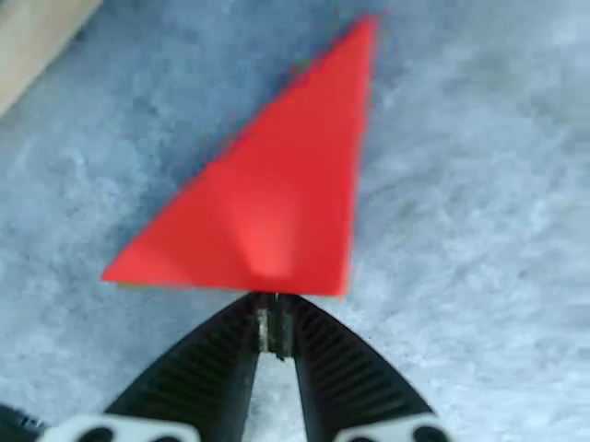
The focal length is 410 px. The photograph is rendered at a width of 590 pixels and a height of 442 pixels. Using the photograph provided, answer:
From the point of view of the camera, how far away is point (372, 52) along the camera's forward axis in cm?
8.6

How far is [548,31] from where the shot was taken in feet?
0.265

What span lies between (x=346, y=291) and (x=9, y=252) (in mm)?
101

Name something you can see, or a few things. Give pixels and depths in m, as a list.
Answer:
- red triangle (267, 194): 0.101 m

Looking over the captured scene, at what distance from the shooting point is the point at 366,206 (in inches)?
4.13

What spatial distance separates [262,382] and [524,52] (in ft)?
0.400

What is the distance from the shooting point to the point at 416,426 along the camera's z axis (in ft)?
0.252

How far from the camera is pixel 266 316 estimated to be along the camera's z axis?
11.0 centimetres

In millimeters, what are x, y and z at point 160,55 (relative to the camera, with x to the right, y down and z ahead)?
(-31, -36, 91)

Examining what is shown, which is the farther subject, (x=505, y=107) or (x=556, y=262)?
(x=556, y=262)

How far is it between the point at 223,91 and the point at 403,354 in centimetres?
9.6

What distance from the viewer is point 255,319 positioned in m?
0.107

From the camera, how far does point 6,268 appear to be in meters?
0.128

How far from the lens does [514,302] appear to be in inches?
4.65

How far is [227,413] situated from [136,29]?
0.267 feet

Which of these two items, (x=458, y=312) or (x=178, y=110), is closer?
(x=178, y=110)

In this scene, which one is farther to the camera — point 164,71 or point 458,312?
point 458,312

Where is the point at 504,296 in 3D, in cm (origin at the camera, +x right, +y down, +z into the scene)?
(5.6, 2.1, 11.7)
